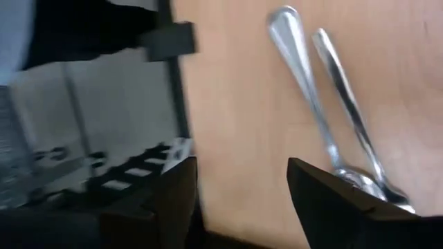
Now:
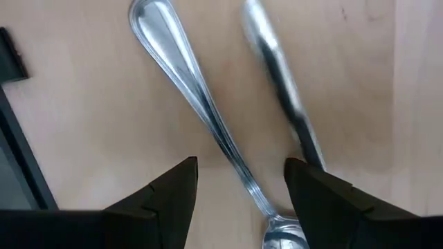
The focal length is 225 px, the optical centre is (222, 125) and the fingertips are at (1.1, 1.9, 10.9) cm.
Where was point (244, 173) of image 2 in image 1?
[324, 132]
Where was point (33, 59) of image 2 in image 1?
[203, 42]
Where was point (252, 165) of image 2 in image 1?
[331, 127]
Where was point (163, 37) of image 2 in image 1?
[286, 36]
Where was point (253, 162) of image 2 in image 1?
[333, 125]
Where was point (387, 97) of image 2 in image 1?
out of view
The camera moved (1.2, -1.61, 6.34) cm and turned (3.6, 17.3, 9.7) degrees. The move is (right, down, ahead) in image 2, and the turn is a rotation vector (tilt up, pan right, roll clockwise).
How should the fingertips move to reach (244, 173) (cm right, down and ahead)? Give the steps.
Match in image 1: (324, 132)
Lens distortion: small
Without the rotation = (324, 132) rotated by (-3.6, -17.3, -9.7) degrees = (251, 135)
Shift in y = 135 - 173 = -38 px
Pixels from centre = 135 - 125 = 10 px
Depth = (focal length · move down - pixels from centre · move ahead) / shift = (225 · (-1.61) - 10 · 6.34) / (-38) = (-362.25 - 63.4) / (-38) = -425.65 / (-38) = 11.2 cm
Right of the camera = (x - centre x) · depth / focal length = (244 - 222) · 11.2 / 225 = 1.1 cm
Down from the camera = (y - centre y) · depth / focal length = (173 - 125) · 11.2 / 225 = 2.4 cm
Offset = (right, down, depth) - fingertips = (1.1, 2.4, 11.2) - (1.1, 1.9, 10.9) = (0.0, 0.5, 0.3) cm
Is that point where the fingertips would close? yes
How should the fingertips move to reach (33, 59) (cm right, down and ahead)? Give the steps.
Match in image 1: (203, 42)
Lens distortion: small
Without the rotation = (203, 42) rotated by (-3.6, -17.3, -9.7) degrees = (118, 62)
Shift in x = 118 - 33 = 85 px
Pixels from centre = 118 - 222 = -104 px
Depth = (focal length · move right - pixels from centre · move ahead) / shift = (225 · 1.2 - (-104) · 6.34) / 85 = (270 - (-659.36)) / 85 = 929.36 / 85 = 10.9 cm
Right of the camera = (x - centre x) · depth / focal length = (33 - 222) · 10.9 / 225 = -9.2 cm
Down from the camera = (y - centre y) · depth / focal length = (59 - 125) · 10.9 / 225 = -3.2 cm
Offset = (right, down, depth) - fingertips = (-9.2, -3.2, 10.9) - (1.1, 1.9, 10.9) = (-10.3, -5.1, 0.0) cm
Is that point where the fingertips would close? no
